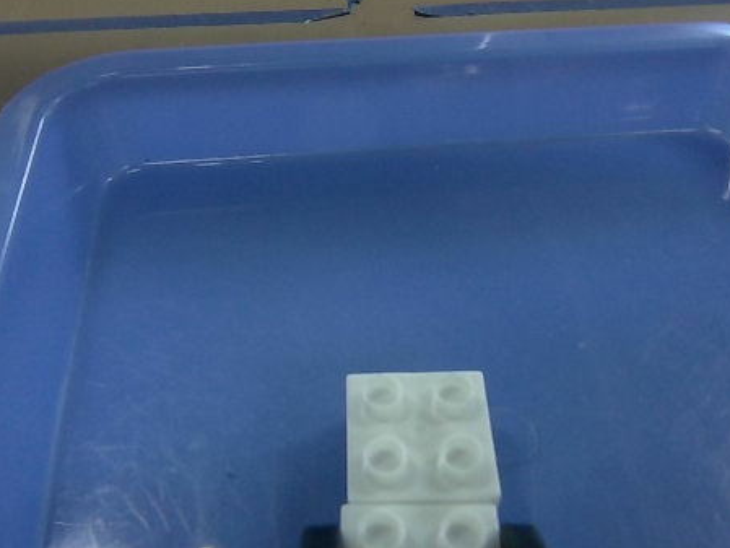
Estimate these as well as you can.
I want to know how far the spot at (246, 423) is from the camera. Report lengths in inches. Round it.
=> 7 in
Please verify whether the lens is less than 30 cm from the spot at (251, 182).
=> Yes
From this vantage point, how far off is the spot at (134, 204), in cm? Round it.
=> 25 cm
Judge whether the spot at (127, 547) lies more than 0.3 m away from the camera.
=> No
